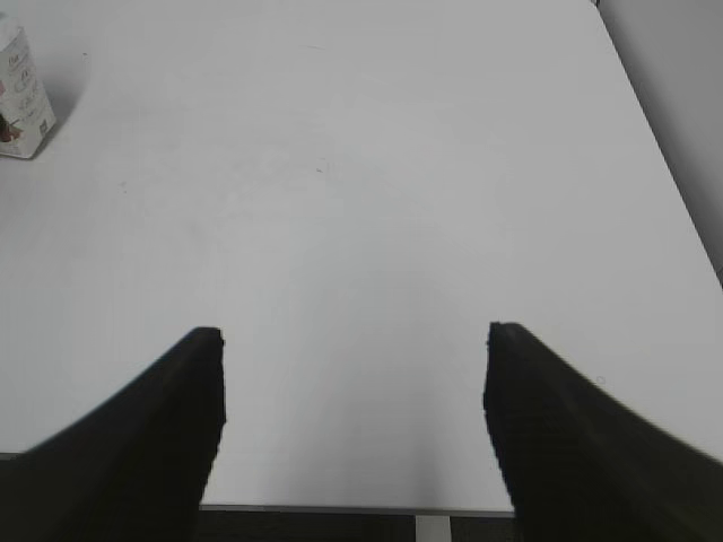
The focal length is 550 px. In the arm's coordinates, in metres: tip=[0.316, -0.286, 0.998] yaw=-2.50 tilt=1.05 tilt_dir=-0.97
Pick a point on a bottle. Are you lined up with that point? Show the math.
Bottle: at (23, 95)
Going straight down, the gripper lands at: (321, 540)
Offset right in the picture ≈ -0.228 m
Offset up in the picture ≈ 0.289 m
Picture right, in the arm's axes = (cos(yaw), sin(yaw)) = (cos(-2.50), sin(-2.50)) = (-0.801, -0.598)
Picture up, in the arm's axes = (-sin(yaw), cos(yaw)) = (0.598, -0.801)
Move = offset right × picture right + offset up × picture up = -0.228 × (-0.801, -0.598) + 0.289 × (0.598, -0.801) = (0.355, -0.095) m
Target = tip + move = (0.316, -0.286) + (0.355, -0.095) = (0.671, -0.381) m
Length of the move = √(0.355² + (-0.095)²) = 0.367 m
Lined up (within 0.02 m)? 0.367 ≥ 0.02, so no
